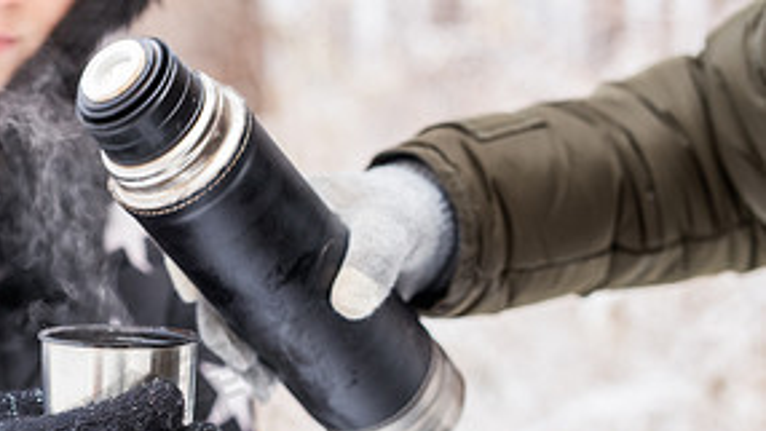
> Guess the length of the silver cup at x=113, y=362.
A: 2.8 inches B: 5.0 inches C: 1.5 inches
A
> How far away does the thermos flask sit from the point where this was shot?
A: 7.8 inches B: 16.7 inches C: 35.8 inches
C
